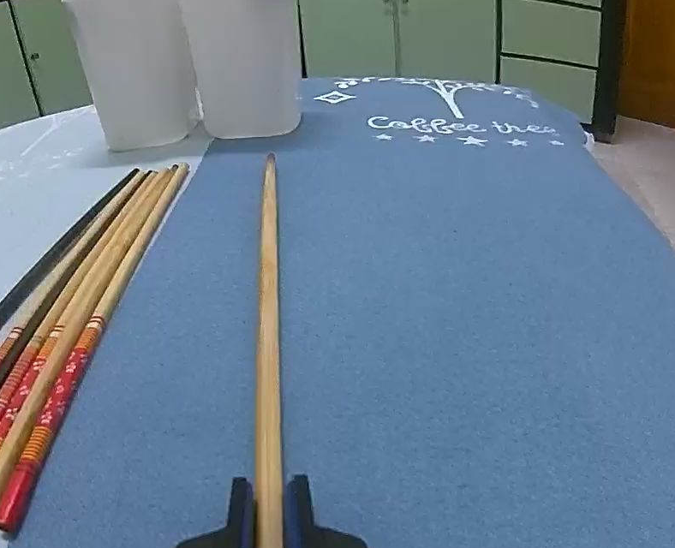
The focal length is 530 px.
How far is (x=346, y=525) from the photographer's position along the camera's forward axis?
11.5 cm

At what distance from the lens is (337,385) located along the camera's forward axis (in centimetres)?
15.4

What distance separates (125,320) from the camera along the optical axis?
0.18m

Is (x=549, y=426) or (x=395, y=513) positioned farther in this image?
(x=549, y=426)

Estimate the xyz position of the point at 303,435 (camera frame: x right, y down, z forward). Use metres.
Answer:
(-0.009, 0.044, 0.138)

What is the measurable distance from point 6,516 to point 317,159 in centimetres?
24.3

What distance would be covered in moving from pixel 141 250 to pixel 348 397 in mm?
124

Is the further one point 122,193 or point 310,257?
point 122,193

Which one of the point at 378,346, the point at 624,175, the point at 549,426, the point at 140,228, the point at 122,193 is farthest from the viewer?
the point at 624,175

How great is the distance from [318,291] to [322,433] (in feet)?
0.22

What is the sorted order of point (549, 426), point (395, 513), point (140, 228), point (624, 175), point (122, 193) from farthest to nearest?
point (624, 175)
point (122, 193)
point (140, 228)
point (549, 426)
point (395, 513)

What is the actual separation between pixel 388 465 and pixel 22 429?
0.360ft

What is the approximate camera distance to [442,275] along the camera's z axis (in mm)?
200

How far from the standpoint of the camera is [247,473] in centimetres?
12.8

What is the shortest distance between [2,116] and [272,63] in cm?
173.8

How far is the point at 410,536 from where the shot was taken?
112 mm

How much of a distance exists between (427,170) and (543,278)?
106 mm

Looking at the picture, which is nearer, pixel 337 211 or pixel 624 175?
pixel 337 211

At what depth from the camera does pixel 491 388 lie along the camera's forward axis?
0.15 metres

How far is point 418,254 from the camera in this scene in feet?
0.70

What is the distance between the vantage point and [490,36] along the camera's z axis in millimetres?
1724

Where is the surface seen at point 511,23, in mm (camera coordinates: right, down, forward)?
(642, -920, 1675)

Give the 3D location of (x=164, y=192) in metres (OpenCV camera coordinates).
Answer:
(-0.091, -0.046, 0.270)
